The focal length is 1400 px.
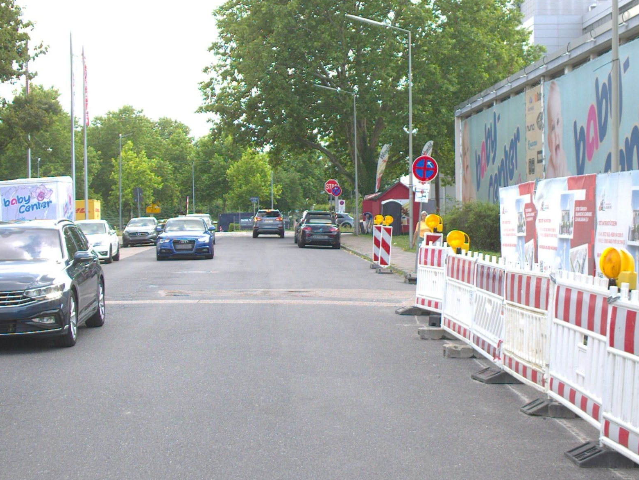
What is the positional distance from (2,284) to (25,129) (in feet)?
192

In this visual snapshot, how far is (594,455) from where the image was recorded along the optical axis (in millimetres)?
8885

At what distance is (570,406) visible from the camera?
1051 cm

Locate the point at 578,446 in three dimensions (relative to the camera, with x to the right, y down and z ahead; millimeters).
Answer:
(1801, 1423, 9800)

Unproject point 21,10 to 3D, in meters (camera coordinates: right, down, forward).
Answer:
(-12.87, -9.85, 60.44)

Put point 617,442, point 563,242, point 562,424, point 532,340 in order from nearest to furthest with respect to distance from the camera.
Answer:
1. point 617,442
2. point 562,424
3. point 532,340
4. point 563,242

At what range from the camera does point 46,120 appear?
73.0 metres

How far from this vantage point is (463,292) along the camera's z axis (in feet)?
55.5

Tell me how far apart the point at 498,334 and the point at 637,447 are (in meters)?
6.05

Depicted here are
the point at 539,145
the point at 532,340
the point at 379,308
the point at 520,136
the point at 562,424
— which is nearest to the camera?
the point at 562,424

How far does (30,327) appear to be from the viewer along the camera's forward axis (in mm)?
15661

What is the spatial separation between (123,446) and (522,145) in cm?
5503

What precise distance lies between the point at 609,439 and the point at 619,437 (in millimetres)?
1410

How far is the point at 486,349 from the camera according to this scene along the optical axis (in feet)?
49.5

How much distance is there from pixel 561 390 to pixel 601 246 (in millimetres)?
6718

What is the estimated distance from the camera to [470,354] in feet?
49.7

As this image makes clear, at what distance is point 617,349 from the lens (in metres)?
8.90

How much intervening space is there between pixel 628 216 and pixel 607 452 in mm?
7602

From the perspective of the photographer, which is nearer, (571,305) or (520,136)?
(571,305)

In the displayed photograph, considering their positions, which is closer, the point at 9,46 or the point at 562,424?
the point at 562,424

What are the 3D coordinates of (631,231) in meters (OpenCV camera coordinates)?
(3.51, -0.10, 15.88)

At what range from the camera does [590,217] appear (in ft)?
58.4

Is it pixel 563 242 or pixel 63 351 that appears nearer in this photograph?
pixel 63 351
